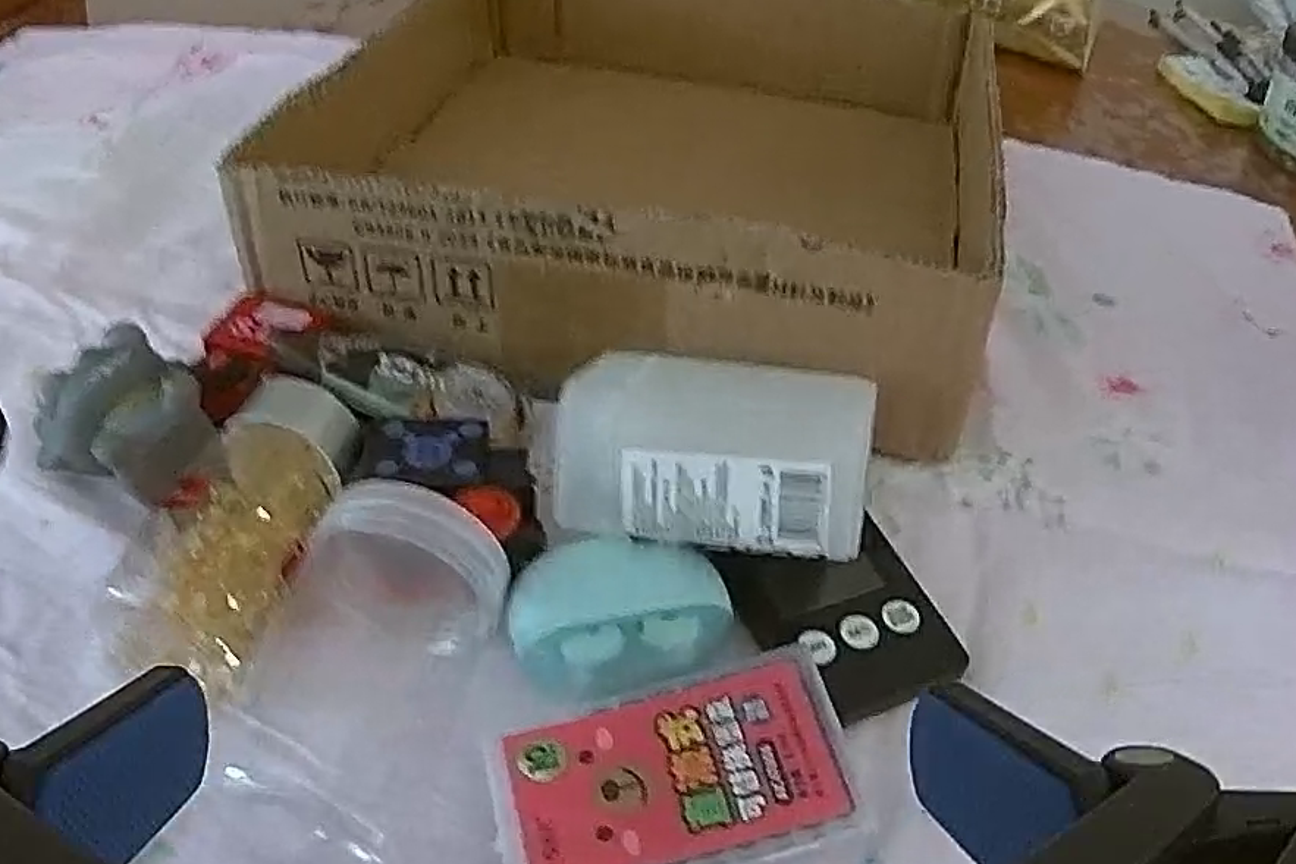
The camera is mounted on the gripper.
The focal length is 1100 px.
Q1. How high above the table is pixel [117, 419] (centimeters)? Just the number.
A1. 3.2

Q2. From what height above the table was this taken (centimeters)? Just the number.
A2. 24.8

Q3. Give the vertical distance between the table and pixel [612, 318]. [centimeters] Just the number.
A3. 3.9

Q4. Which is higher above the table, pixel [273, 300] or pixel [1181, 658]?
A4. pixel [273, 300]

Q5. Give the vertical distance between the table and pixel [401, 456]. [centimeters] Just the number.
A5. 2.5

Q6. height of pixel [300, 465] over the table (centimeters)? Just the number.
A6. 3.0

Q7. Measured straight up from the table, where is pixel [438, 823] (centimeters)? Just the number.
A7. 0.0

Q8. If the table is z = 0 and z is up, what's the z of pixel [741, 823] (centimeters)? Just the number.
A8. 1.5

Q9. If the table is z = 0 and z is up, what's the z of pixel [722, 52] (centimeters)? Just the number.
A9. 2.7

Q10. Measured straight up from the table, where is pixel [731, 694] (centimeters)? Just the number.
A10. 1.7

